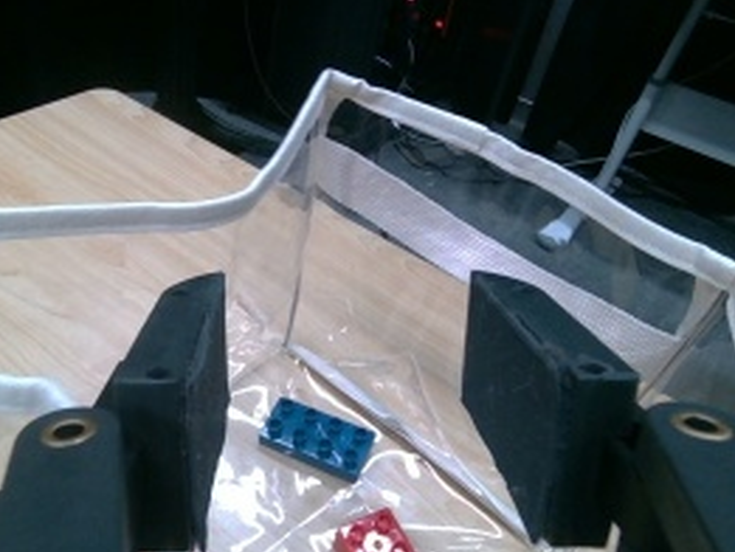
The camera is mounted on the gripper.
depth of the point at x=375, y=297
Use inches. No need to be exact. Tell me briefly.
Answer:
19 in or so.
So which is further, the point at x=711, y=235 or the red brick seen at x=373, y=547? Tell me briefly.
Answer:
The farther one is the point at x=711, y=235.
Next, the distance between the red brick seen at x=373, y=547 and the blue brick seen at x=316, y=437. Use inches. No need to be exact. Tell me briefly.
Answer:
Around 3 in, point to point.
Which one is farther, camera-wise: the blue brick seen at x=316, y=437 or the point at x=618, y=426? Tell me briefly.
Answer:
The blue brick seen at x=316, y=437 is further.
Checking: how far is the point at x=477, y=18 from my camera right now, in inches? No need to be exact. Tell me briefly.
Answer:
Estimated at 76 in.
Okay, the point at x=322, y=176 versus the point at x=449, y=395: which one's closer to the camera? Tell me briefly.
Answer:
The closer one is the point at x=322, y=176.
